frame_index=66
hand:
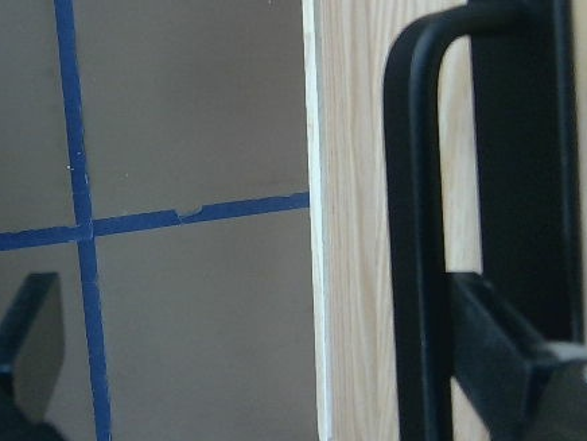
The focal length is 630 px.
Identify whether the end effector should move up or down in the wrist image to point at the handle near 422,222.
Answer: Up.
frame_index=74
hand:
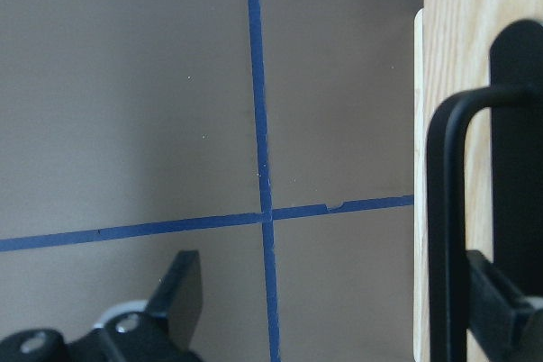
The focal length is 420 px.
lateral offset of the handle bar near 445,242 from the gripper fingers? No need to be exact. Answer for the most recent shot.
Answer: Right: 38 millimeters.
